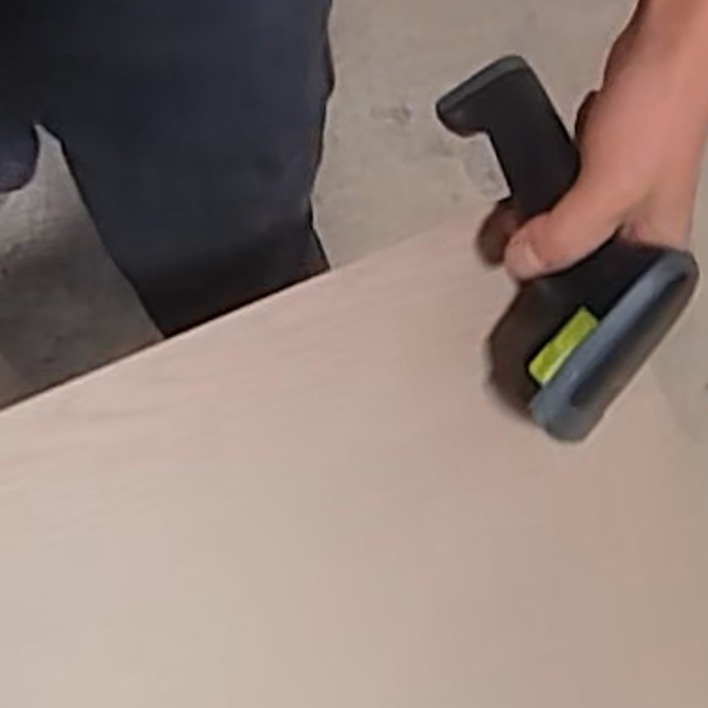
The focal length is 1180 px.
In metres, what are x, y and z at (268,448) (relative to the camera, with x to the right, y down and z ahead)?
(-0.036, 0.041, 0.515)

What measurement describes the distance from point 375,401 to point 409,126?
1039mm

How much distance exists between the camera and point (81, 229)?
1450 millimetres

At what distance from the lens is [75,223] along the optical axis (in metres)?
1.456

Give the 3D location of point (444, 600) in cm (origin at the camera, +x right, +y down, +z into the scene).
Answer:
(4.1, 11.0, 52.1)

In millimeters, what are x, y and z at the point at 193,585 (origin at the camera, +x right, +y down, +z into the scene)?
(-66, 97, 501)

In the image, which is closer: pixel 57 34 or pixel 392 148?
pixel 57 34

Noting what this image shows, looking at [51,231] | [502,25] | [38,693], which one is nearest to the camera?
[38,693]

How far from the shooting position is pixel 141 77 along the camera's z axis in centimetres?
61.6

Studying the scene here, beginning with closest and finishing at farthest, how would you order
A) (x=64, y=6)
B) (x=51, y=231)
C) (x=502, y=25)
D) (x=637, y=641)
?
(x=637, y=641) → (x=64, y=6) → (x=51, y=231) → (x=502, y=25)

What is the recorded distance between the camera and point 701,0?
46.7 cm

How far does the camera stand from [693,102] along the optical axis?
0.473 m

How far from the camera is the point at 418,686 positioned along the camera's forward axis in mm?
515

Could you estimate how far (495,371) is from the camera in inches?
20.95

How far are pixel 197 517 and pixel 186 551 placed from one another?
15 millimetres

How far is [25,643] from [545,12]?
137.2cm

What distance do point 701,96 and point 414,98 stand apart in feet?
3.623

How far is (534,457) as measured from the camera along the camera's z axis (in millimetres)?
529

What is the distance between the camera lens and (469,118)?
52.6cm

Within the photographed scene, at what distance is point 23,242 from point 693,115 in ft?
3.544

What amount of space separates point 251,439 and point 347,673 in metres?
0.109

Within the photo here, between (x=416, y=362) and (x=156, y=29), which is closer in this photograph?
(x=416, y=362)

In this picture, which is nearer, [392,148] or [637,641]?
[637,641]
